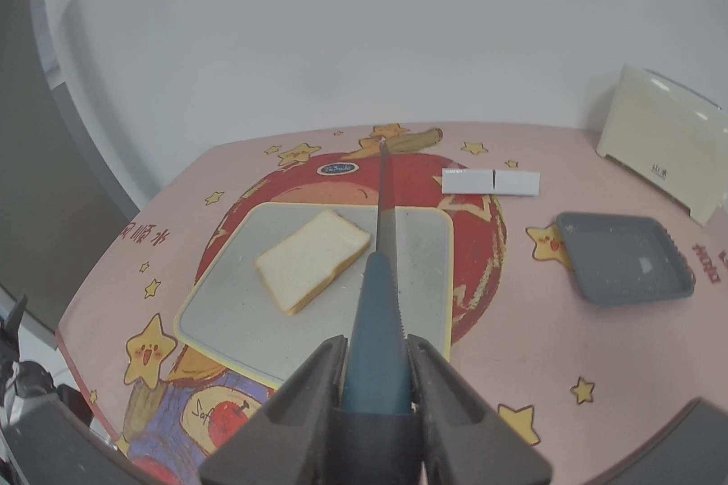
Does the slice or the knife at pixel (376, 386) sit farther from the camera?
slice
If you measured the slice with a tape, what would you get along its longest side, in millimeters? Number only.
100
